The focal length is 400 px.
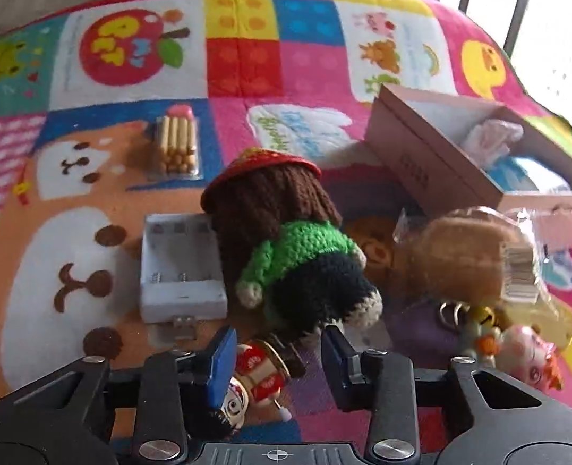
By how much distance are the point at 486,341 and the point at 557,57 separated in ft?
9.27

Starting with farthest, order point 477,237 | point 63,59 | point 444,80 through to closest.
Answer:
point 444,80 > point 63,59 > point 477,237

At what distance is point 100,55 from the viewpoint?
0.43m

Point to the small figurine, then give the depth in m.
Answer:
(259, 375), 0.166 m

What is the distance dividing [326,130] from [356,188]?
0.11 meters

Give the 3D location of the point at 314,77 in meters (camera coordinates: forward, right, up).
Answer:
(0.507, 0.039, 0.208)

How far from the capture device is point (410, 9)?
1.909ft

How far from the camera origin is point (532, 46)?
2224 millimetres

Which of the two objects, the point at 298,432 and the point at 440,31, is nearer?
the point at 298,432

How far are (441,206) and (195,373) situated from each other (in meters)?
0.26

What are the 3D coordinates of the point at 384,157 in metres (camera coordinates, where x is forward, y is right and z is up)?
(0.383, 0.098, 0.075)

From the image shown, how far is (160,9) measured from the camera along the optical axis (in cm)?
46.3

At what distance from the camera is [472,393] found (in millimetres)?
76

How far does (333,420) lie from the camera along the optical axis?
7.03 inches

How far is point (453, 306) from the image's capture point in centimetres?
22.3

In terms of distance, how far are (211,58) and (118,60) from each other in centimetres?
11.9

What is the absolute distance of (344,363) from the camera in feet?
0.35

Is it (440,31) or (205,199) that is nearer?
(205,199)
